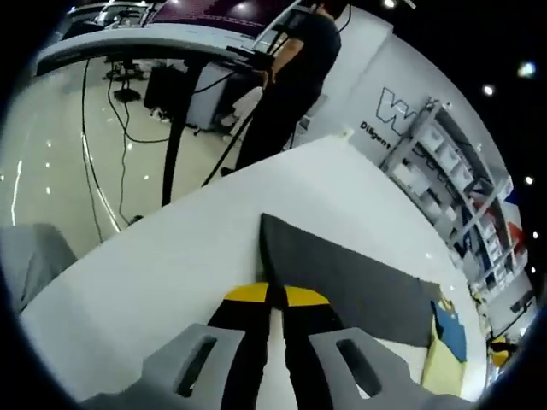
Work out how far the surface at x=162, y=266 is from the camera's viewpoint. Maybe 10.2 centimeters.
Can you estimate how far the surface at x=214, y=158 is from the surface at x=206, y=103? Around 64.1 centimeters.
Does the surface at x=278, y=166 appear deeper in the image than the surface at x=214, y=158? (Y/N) N
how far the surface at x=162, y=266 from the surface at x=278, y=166 Around 22.3 centimeters.
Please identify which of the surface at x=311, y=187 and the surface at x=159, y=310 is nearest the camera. Pretty sure it's the surface at x=159, y=310.
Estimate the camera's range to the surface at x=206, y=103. Looks like 160.2 centimeters.
